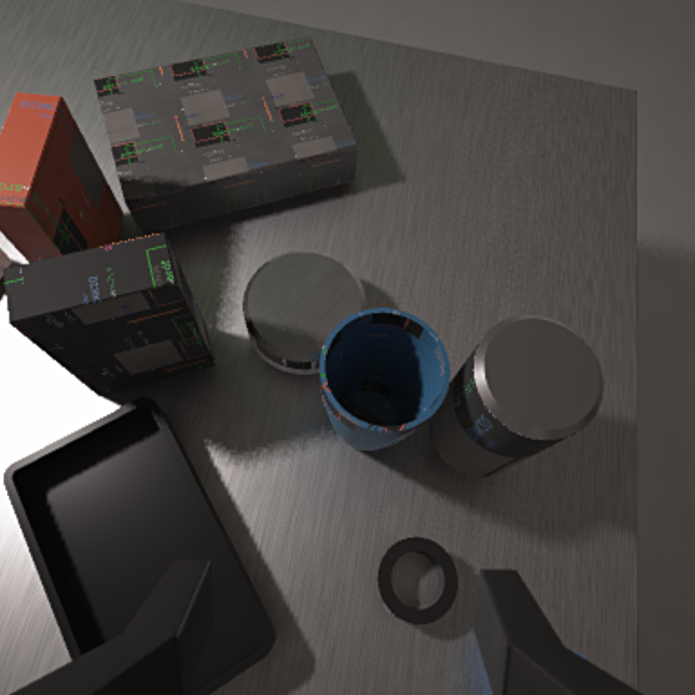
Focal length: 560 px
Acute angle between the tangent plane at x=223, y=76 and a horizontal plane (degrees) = 0 deg
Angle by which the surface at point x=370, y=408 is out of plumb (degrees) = 90 deg
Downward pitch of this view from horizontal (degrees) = 68 deg
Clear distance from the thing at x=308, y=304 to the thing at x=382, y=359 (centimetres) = 1.5 centimeters
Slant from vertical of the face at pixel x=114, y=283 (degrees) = 90 deg
